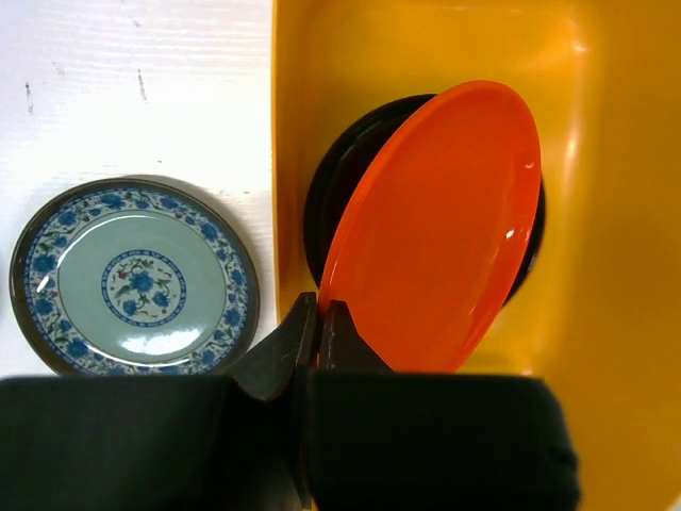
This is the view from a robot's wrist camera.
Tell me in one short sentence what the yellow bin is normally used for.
It is normally used for storing or carrying things.

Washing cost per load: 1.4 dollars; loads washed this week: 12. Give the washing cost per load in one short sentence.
The washing cost per load is 1.4 dollars.

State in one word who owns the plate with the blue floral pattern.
Unknown

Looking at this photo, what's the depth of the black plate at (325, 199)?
about 22.8 cm

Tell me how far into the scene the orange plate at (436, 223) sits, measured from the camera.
about 17.7 cm

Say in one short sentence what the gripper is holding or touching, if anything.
The gripper is holding an orange plate by its edge.

